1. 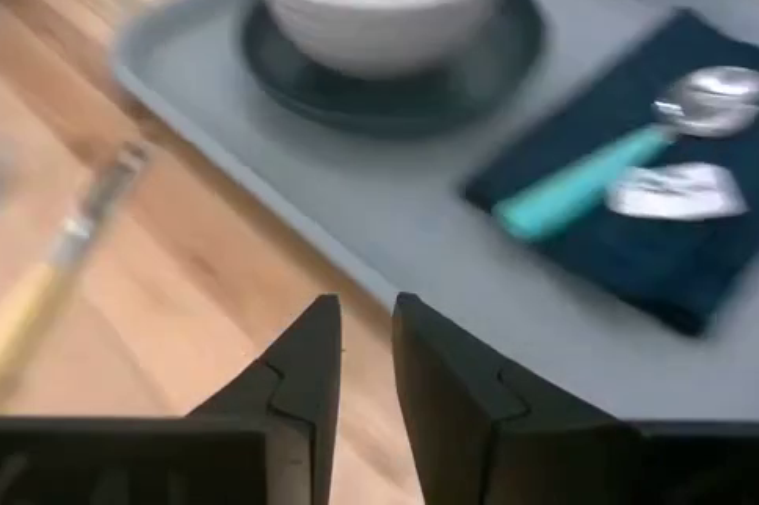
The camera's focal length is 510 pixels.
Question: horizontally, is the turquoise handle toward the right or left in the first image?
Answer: right

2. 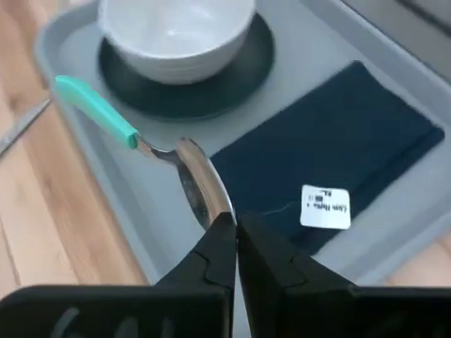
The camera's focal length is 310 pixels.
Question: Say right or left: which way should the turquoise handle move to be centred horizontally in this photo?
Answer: right

